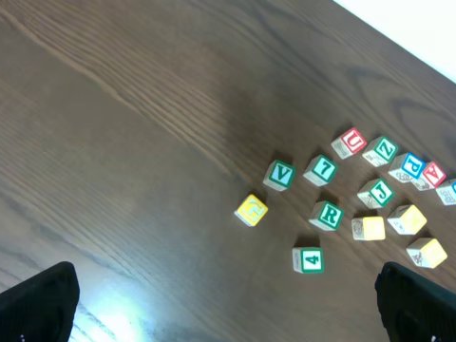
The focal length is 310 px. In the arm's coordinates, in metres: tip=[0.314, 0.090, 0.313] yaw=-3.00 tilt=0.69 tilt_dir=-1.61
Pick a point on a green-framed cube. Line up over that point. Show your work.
Green-framed cube: pixel (308, 256)
Spot straight below the gripper: (187, 250)
Error right in the picture: about 0.152 m
Error up in the picture: about -0.008 m
Picture right, in the arm's axes = (cos(yaw), sin(yaw)) = (cos(-3.00), sin(-3.00)) = (-0.990, -0.141)
Picture up, in the arm's axes = (-sin(yaw), cos(yaw)) = (0.141, -0.990)
Move = error right * picture right + error up * picture up = 0.152 * (-0.990, -0.141) + (-0.008) * (0.141, -0.990) = (-0.152, -0.014) m
Goal = tip + move = (0.314, 0.090) + (-0.152, -0.014) = (0.162, 0.076) m
Distance to move = sqrt((-0.152)^2 + (-0.014)^2) = 0.153 m
Already lined up (within 0.02 m)? 0.153 >= 0.02, so no
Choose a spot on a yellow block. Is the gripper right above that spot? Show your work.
Yellow block: pixel (253, 209)
Spot straight below the gripper: (187, 250)
Error right in the picture: about 0.081 m
Error up in the picture: about 0.051 m
Picture right, in the arm's axes = (cos(yaw), sin(yaw)) = (cos(-3.00), sin(-3.00)) = (-0.990, -0.141)
Picture up, in the arm's axes = (-sin(yaw), cos(yaw)) = (0.141, -0.990)
Move = error right * picture right + error up * picture up = 0.081 * (-0.990, -0.141) + 0.051 * (0.141, -0.990) = (-0.073, -0.062) m
Goal = tip + move = (0.314, 0.090) + (-0.073, -0.062) = (0.241, 0.028) m
Distance to move = sqrt((-0.073)^2 + (-0.062)^2) = 0.096 m
Lined up (within 0.02 m)? 0.096 >= 0.02, so no
